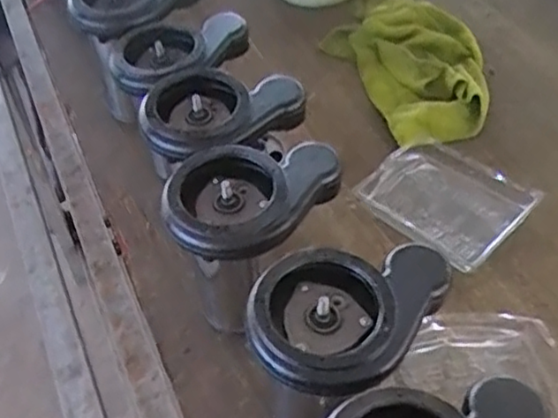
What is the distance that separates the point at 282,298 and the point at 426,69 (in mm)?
589

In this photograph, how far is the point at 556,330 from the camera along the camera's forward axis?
0.724 m

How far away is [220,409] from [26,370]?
41.70 inches

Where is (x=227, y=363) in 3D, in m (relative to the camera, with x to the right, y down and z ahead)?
(-0.053, 0.159, 0.684)

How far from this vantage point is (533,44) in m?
1.105

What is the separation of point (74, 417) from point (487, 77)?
0.754 m

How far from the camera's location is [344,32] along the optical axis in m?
1.093

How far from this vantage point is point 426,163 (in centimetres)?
90.0

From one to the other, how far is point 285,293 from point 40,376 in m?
1.177

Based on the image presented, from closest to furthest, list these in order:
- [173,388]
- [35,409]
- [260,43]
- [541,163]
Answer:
[173,388]
[541,163]
[260,43]
[35,409]

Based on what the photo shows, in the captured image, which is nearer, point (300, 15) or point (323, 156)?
point (323, 156)

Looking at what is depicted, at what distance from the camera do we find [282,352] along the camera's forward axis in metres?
0.496

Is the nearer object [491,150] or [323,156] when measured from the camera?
[323,156]

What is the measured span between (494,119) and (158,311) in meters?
0.562

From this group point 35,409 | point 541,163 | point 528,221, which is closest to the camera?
point 528,221

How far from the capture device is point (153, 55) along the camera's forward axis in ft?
2.607

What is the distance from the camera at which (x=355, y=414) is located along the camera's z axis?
46.1 centimetres

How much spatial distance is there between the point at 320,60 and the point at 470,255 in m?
0.432

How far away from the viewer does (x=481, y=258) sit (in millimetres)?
771

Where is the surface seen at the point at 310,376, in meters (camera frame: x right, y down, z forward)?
(0.023, 0.123, 0.488)

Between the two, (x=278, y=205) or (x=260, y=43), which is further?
(x=260, y=43)

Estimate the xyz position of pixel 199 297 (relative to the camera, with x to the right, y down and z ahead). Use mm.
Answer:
(-89, 100, 746)

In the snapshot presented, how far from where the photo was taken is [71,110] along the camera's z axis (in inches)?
38.27
